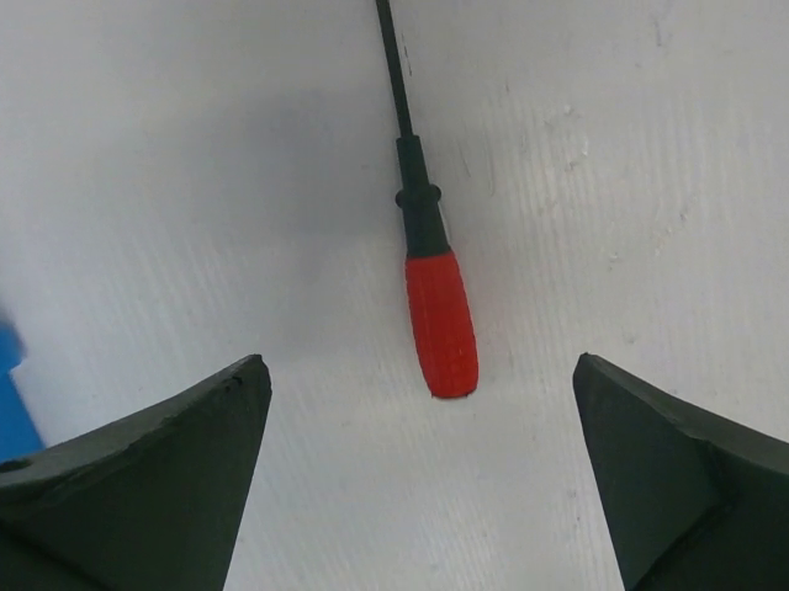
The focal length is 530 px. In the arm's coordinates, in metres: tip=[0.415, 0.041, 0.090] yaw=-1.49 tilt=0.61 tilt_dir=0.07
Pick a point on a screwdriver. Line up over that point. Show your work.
Screwdriver: at (440, 314)
Where the gripper would land: (424, 316)
Offset right in the image: about 0.006 m
Offset up in the image: about 0.002 m
Image right, in the arm's axes = (cos(yaw), sin(yaw)) = (cos(-1.49), sin(-1.49)) = (0.081, -0.997)
Image up, in the arm's axes = (-sin(yaw), cos(yaw)) = (0.997, 0.081)
Move = offset right * image right + offset up * image up = 0.006 * (0.081, -0.997) + 0.002 * (0.997, 0.081) = (0.002, -0.006) m
Target = tip + move = (0.415, 0.041) + (0.002, -0.006) = (0.417, 0.035) m
Length of the move = sqrt(0.002^2 + (-0.006)^2) = 0.006 m
Lined up to begin with (within 0.02 m)? 0.006 < 0.02, so yes
